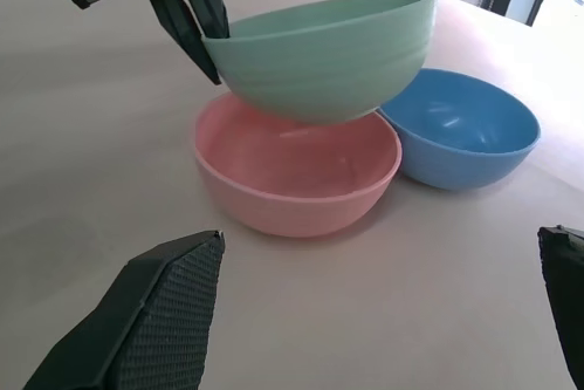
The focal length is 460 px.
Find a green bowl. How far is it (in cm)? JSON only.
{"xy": [323, 62], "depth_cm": 22.5}
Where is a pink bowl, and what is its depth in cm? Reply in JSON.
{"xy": [292, 179], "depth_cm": 31.6}
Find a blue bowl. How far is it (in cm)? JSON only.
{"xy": [466, 132], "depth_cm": 38.8}
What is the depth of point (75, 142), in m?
0.318
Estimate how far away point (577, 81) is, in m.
0.586
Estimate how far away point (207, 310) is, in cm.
9.0
